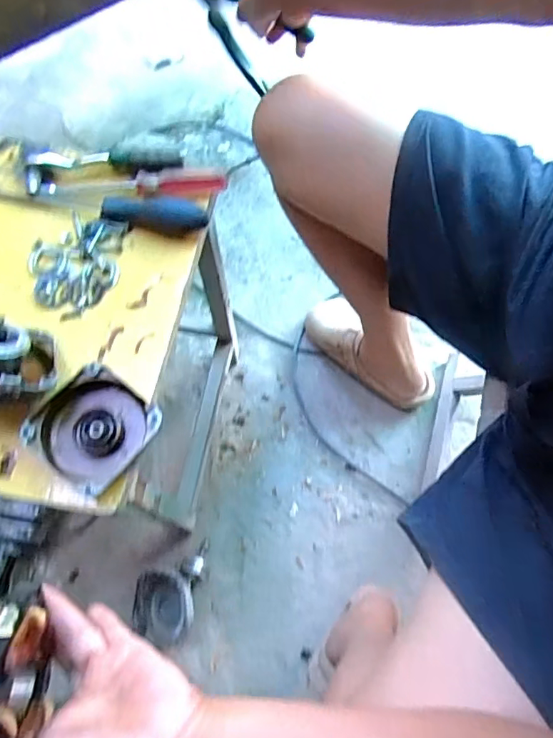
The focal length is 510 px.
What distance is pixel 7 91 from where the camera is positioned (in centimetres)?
115.2

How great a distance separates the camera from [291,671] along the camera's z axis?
0.72 m

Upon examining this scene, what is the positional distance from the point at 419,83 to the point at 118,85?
3.181 ft

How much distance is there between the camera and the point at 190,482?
2.631ft

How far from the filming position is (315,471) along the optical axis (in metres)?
0.81

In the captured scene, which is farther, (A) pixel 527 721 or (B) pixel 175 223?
(B) pixel 175 223

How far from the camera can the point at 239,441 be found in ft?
2.73

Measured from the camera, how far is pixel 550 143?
476 mm

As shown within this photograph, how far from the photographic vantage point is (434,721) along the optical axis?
0.28 metres

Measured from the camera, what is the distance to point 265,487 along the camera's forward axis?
80.7 centimetres

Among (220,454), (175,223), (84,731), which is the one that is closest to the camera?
(84,731)

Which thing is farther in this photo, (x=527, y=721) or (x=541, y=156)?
(x=541, y=156)

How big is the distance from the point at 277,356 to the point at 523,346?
1.746 ft

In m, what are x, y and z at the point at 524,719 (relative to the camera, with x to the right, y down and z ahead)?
(0.140, 0.197, 0.293)

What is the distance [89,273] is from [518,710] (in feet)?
1.46

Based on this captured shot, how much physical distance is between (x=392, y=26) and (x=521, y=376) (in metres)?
0.31

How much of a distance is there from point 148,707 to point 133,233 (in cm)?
37.2

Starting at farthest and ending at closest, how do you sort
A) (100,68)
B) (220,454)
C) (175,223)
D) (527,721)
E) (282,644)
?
(100,68)
(220,454)
(282,644)
(175,223)
(527,721)

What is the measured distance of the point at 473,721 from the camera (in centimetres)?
28.3

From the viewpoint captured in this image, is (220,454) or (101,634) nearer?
(101,634)

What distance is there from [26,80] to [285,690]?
131.9 centimetres

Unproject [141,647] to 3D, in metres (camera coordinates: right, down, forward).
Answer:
(-0.081, 0.166, 0.313)

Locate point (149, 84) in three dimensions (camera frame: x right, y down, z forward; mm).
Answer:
(-303, -679, 1199)
